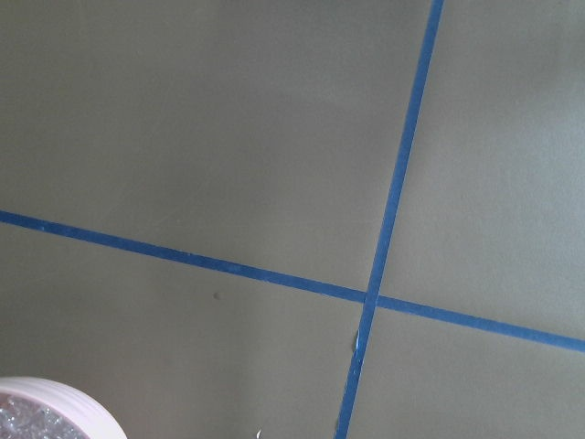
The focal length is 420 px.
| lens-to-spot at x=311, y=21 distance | 0.373 m |
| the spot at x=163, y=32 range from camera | 0.371 m |
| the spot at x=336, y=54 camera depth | 0.372 m |
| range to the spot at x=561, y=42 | 0.375 m |
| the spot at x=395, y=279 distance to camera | 0.365 m |
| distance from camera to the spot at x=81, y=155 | 0.365 m |
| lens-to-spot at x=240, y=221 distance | 0.365 m |
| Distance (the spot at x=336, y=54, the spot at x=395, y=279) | 0.203 m |
